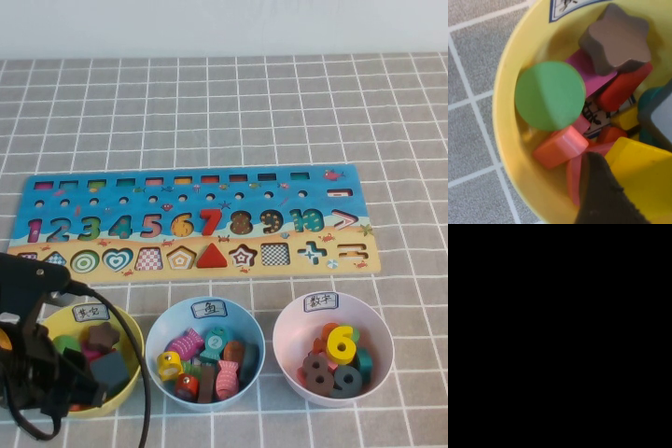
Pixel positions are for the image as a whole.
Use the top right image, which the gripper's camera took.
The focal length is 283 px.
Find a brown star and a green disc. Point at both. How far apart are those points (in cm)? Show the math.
Brown star: pixel (615, 39), depth ≈ 13.3 cm
Green disc: pixel (550, 96), depth ≈ 13.1 cm
Gap in the image plane ≈ 4.0 cm
Depth gap = 13.3 − 13.1 = 0.2 cm
Distance = √(gap in the image plane² + depth gap²) = √(4.0² + 0.2²) = 4.0 cm
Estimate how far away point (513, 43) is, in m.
0.115
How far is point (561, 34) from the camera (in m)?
0.144
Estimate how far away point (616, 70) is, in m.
0.134
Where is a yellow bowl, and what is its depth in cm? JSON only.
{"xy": [503, 121], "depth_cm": 11.7}
